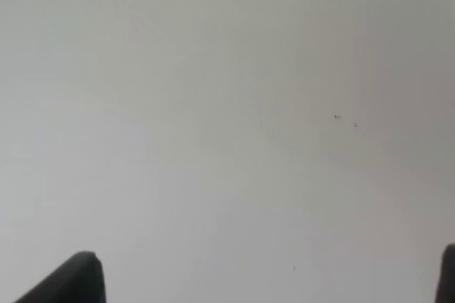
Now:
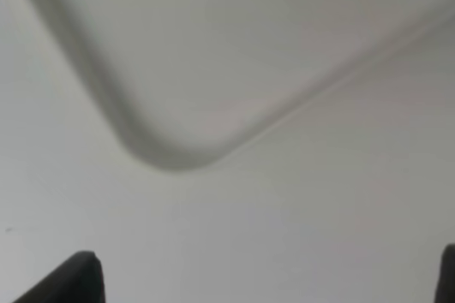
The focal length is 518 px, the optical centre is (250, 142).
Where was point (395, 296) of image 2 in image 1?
out of view
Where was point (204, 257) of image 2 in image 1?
out of view
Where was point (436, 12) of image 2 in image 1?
out of view
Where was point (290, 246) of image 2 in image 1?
out of view
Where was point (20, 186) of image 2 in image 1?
[407, 76]
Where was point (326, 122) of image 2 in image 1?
out of view
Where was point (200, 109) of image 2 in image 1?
out of view
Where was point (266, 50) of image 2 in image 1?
out of view
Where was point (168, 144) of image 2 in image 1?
out of view
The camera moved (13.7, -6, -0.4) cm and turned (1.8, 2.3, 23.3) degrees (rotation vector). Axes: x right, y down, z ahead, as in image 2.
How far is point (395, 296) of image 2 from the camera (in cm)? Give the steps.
Match in image 1: out of view, so can't triangulate
Depth ≈ 24.1 cm
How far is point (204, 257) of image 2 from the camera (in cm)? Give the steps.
Match in image 1: out of view, so can't triangulate
Depth ≈ 23.0 cm
